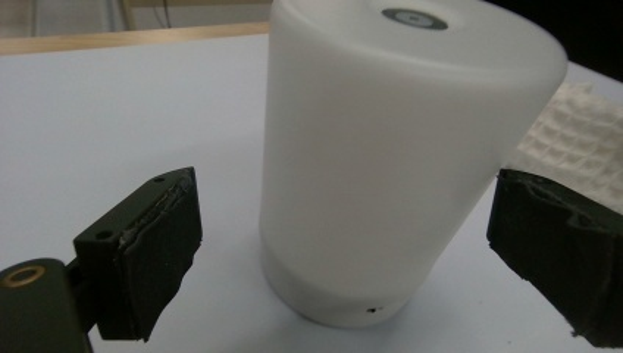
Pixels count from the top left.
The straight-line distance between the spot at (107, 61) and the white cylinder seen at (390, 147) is 30.8 cm.
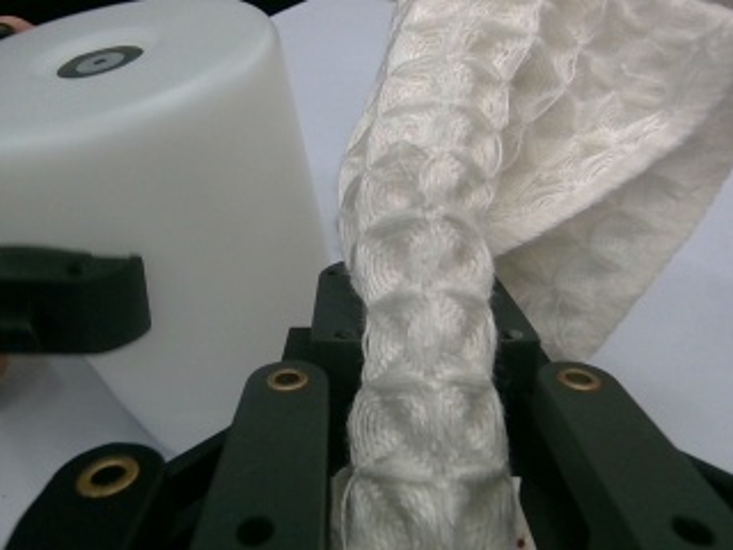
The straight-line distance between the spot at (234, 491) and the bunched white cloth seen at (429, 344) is 3.2 cm.
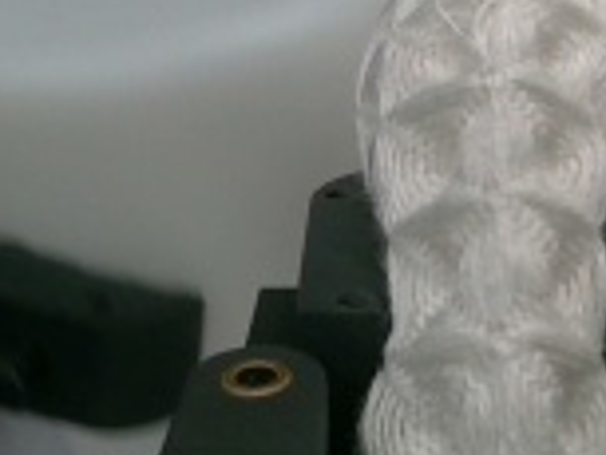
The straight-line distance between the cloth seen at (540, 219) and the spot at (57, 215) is 7.7 cm.
